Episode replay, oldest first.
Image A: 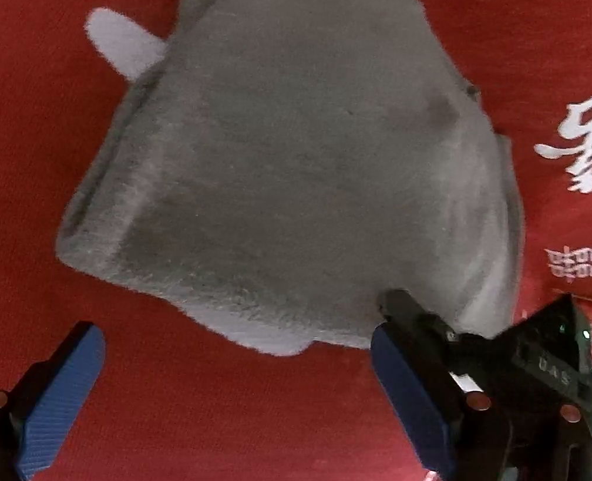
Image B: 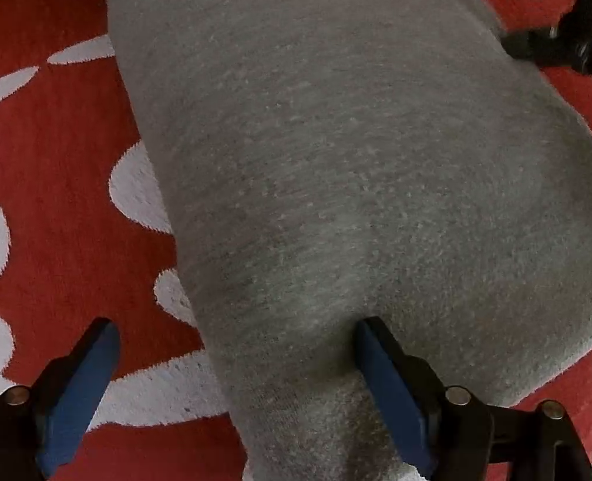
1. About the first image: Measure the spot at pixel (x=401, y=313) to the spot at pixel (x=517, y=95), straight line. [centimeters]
about 28.4 cm
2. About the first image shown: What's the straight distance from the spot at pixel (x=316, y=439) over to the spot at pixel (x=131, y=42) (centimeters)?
about 25.0 cm
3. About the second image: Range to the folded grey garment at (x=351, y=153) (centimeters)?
about 12.4 cm
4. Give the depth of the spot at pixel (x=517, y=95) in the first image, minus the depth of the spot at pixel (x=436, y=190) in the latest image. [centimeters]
17.3 cm
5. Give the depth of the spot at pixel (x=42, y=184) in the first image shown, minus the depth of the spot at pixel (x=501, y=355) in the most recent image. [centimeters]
-2.5 cm
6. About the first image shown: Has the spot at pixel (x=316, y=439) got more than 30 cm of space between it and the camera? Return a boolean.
false
